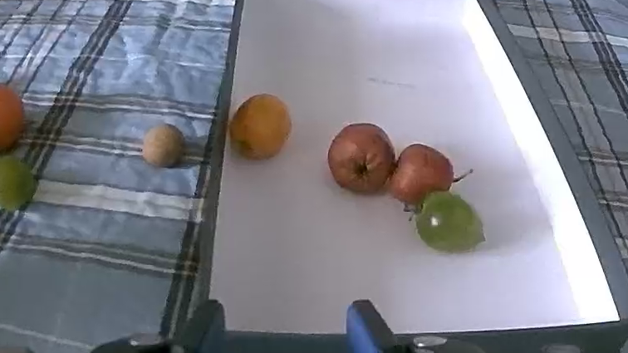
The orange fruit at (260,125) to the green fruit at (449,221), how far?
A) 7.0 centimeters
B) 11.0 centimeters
B
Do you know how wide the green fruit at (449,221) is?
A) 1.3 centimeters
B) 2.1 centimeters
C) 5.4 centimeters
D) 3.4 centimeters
D
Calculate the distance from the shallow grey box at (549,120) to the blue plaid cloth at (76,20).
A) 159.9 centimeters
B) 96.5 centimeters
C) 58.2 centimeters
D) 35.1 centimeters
D
